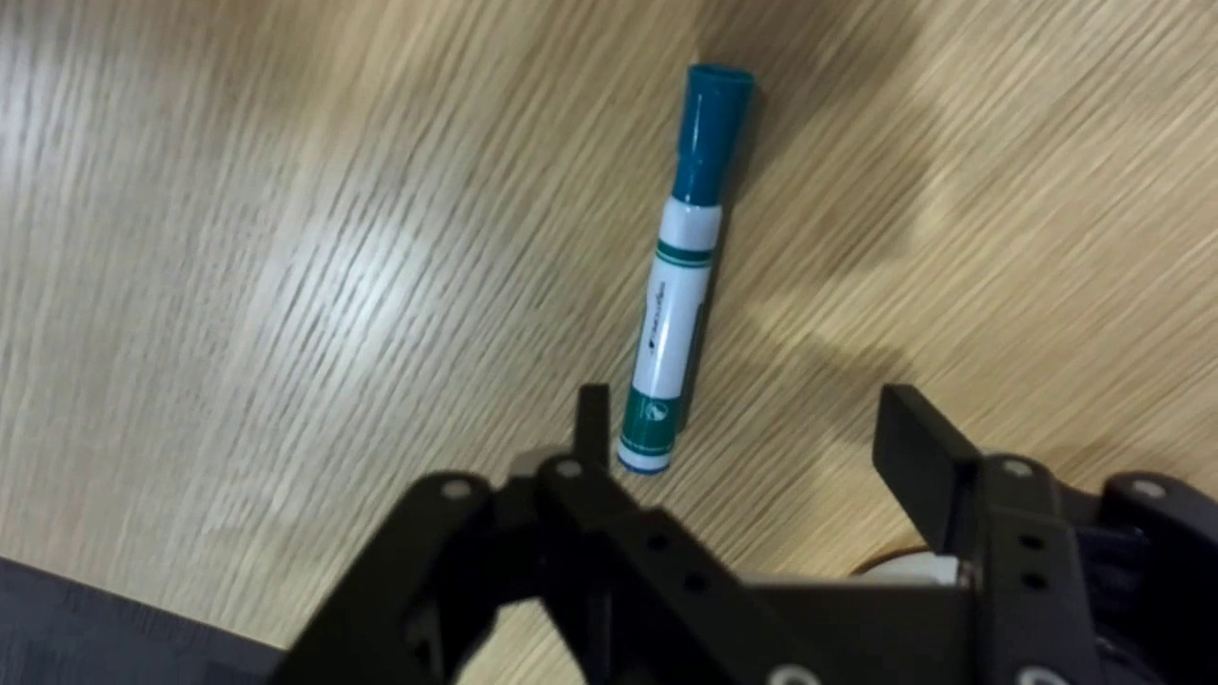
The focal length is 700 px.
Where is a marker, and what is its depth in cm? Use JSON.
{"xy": [717, 87], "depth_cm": 17.7}
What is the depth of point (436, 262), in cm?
21.9
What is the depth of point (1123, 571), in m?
0.114
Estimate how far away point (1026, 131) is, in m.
0.195
